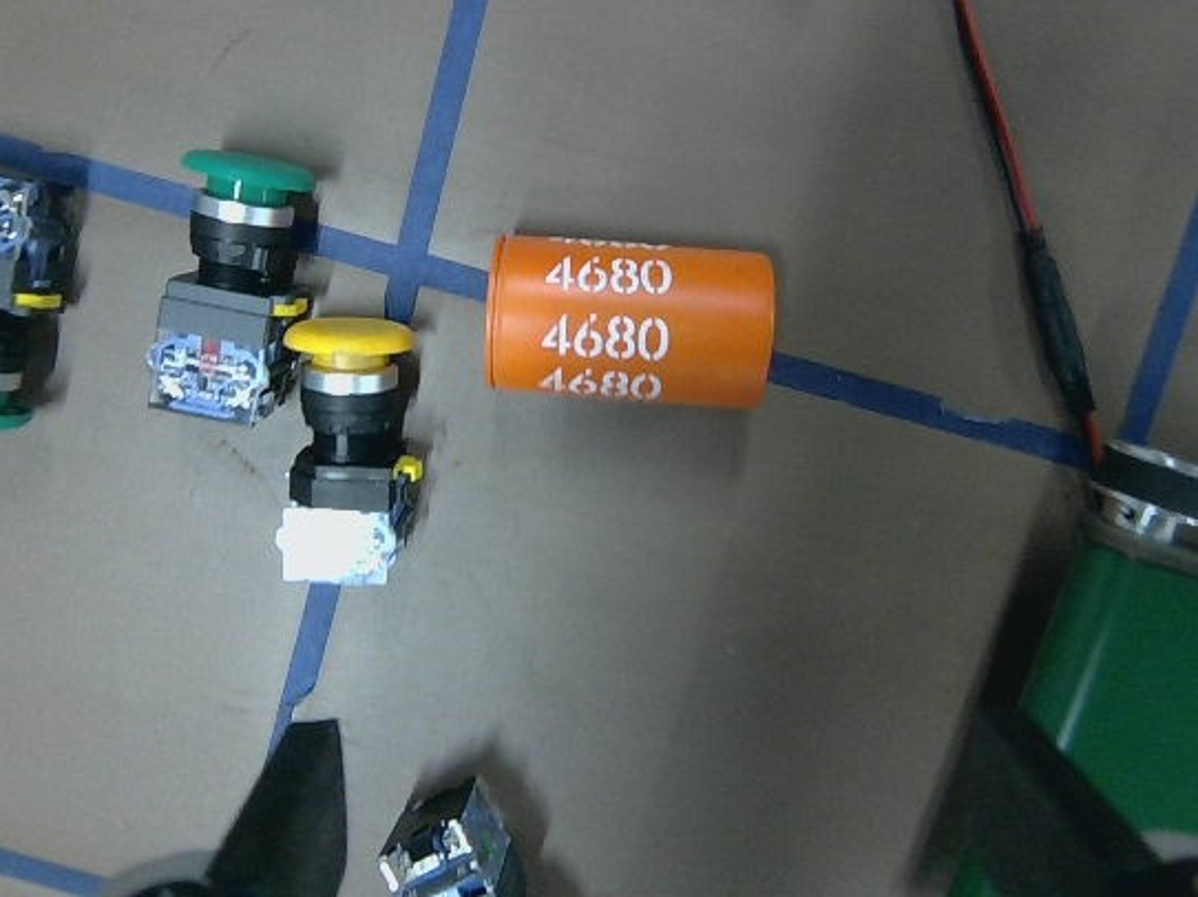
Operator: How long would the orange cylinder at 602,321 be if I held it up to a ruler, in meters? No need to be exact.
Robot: About 0.08 meters.
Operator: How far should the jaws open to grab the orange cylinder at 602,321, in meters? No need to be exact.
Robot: About 0.04 meters.
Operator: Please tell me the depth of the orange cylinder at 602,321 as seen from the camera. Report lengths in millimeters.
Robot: About 282 millimeters.
